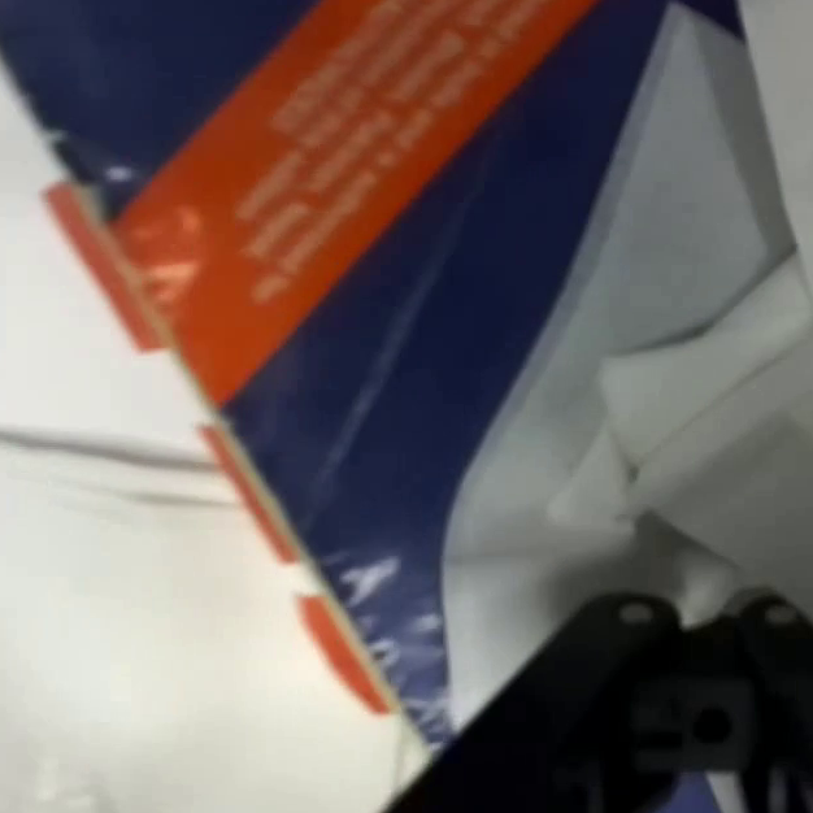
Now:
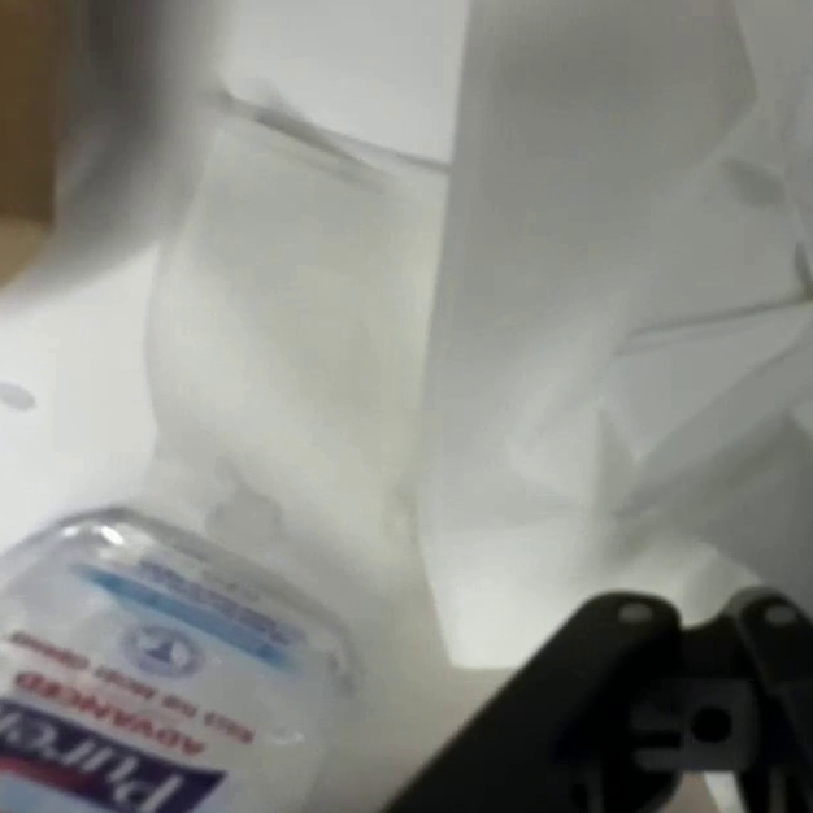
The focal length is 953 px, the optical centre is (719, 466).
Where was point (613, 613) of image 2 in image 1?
on the gripper
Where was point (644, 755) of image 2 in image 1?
on the gripper
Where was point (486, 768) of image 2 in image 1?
on the gripper
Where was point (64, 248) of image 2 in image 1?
out of view
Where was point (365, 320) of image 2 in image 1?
out of view
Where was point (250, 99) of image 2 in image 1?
out of view
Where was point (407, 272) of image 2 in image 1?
out of view
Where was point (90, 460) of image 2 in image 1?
out of view
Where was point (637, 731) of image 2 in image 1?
on the gripper
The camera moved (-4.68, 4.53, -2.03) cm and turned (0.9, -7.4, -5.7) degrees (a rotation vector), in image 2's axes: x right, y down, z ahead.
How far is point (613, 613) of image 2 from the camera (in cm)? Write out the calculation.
In image 1: it moves with the camera, so can't triangulate
Depth ≈ 12.5 cm
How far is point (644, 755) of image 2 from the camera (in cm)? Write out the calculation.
In image 1: it moves with the camera, so can't triangulate
Depth ≈ 11.9 cm
